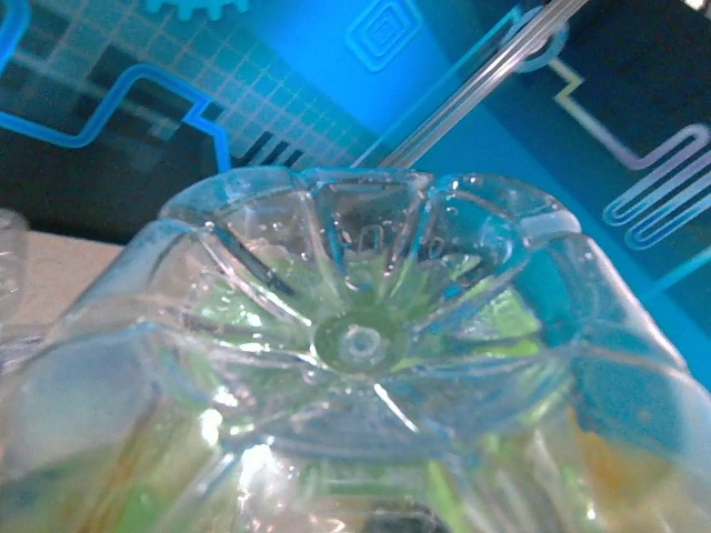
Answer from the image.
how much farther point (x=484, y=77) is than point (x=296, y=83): 195 mm.
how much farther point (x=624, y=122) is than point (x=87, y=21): 289 mm.
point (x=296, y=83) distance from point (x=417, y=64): 237 mm.
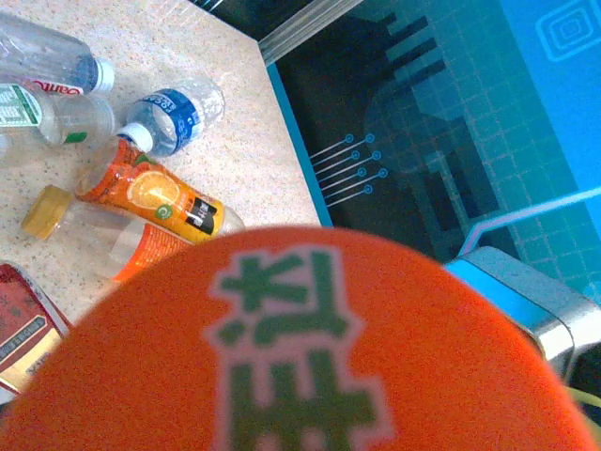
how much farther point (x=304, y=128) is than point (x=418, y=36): 130 mm.
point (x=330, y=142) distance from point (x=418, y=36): 248 mm.
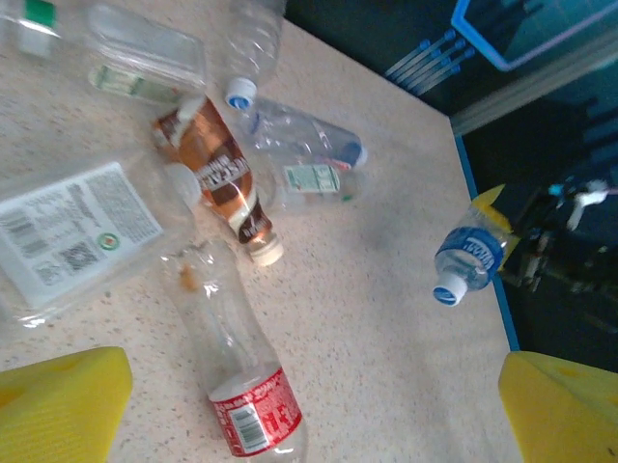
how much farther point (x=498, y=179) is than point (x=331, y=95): 261 mm.
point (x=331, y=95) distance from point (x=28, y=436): 567 mm.
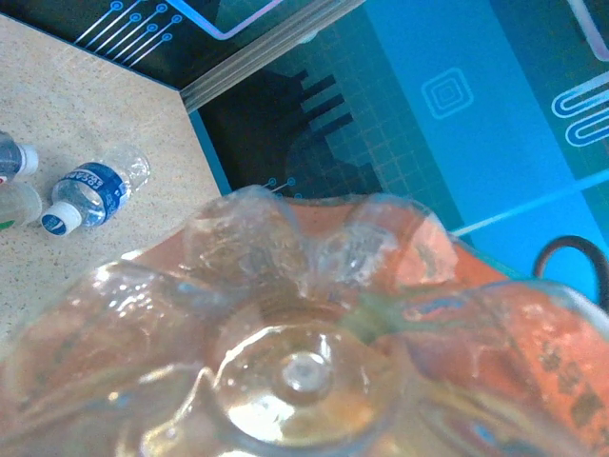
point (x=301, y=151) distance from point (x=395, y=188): 208 mm.
